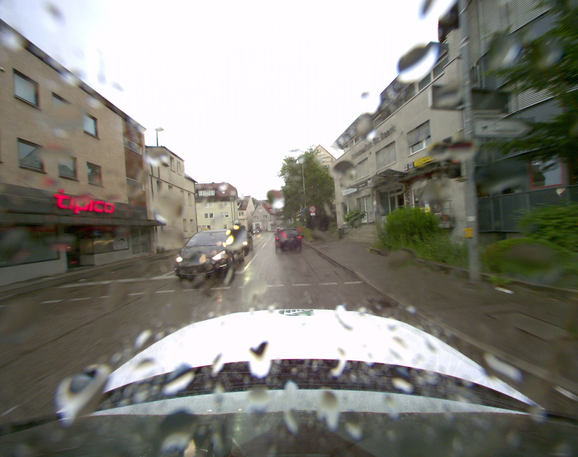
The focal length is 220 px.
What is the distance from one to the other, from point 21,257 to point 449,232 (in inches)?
741

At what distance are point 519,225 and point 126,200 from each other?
62.4 ft

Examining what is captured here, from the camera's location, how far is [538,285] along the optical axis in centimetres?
393

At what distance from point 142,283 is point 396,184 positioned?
15.8 metres

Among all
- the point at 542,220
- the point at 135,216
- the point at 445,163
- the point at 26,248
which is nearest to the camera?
the point at 445,163

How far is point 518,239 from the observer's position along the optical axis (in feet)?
17.1

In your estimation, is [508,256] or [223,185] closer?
[508,256]

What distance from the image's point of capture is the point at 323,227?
1052 inches

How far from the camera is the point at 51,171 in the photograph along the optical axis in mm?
9549

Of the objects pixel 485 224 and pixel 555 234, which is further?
pixel 485 224

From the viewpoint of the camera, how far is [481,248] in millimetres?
5003

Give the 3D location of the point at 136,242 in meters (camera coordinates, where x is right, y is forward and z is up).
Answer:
(-11.00, 15.18, -1.04)

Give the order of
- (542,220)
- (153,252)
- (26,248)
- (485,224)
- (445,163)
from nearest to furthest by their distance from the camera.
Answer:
1. (445,163)
2. (542,220)
3. (26,248)
4. (485,224)
5. (153,252)

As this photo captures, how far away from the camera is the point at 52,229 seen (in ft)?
31.2

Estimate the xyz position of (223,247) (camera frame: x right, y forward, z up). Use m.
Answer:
(-2.33, 7.32, -0.68)

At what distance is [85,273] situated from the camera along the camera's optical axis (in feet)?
31.4

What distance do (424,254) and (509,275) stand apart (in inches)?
93.9

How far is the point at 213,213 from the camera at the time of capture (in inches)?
2135

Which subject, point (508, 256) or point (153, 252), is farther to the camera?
point (153, 252)

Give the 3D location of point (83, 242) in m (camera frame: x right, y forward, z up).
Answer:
(-11.09, 11.47, -0.80)

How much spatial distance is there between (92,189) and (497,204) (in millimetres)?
20805

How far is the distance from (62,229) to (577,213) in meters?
17.4

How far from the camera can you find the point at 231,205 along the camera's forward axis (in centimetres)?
5503
